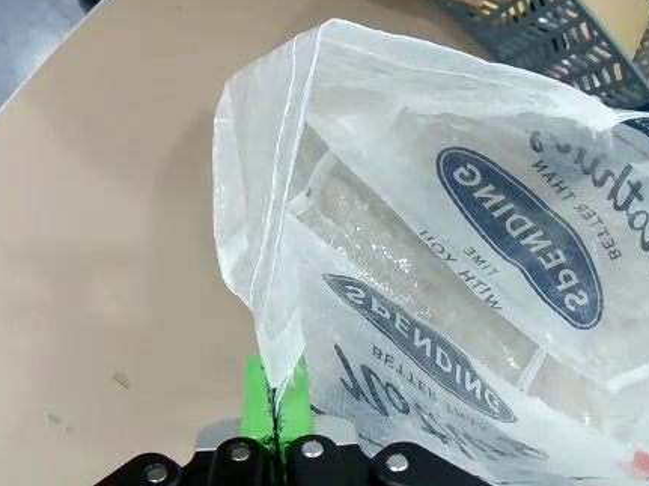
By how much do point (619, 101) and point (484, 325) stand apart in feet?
0.633

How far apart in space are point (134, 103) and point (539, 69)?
30.4cm

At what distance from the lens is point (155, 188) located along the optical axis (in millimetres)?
354

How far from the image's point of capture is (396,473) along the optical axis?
0.099 m

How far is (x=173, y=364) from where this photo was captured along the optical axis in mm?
361

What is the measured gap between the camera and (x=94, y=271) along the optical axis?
13.65 inches

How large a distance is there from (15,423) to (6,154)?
193 mm

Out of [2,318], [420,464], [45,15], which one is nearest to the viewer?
[420,464]

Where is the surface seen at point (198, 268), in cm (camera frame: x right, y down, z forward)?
(-8.5, 1.7, 36.2)

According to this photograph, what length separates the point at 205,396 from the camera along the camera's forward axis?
367 millimetres

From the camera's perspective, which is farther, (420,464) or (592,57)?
(592,57)

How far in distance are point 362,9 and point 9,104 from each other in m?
0.264

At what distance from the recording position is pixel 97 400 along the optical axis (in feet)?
1.147

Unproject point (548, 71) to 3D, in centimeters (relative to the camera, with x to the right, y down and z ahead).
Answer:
(17.4, -13.2, 38.5)

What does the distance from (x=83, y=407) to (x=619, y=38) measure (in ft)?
1.811

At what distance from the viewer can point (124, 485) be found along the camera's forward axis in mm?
92

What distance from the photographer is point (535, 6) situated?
0.338 m

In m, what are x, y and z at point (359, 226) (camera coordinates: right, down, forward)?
(0.023, -0.011, 0.363)

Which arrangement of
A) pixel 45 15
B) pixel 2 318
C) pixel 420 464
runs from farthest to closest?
pixel 45 15 → pixel 2 318 → pixel 420 464

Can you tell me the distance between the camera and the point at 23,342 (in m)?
0.337

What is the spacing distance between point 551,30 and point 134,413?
0.401 metres

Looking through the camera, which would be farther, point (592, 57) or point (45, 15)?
point (45, 15)
